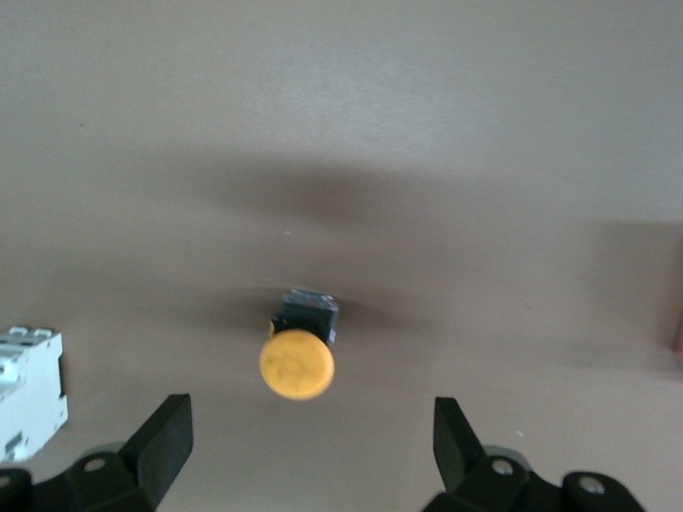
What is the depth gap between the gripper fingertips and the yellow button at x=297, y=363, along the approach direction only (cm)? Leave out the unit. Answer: 5.3
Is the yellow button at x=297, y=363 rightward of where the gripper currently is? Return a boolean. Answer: false
